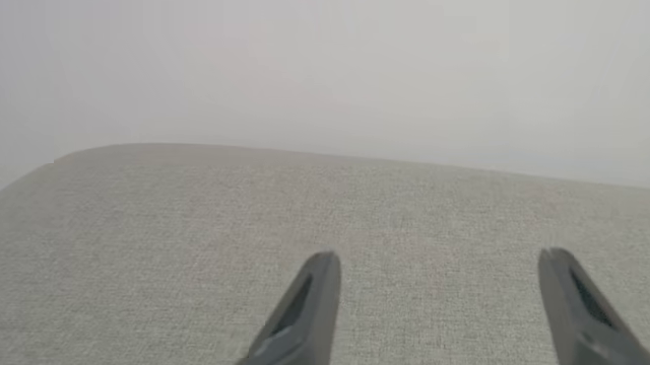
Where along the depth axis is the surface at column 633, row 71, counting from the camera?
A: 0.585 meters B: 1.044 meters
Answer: A
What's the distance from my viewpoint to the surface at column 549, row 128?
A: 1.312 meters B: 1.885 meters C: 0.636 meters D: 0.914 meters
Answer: C
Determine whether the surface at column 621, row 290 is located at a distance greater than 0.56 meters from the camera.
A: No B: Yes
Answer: A
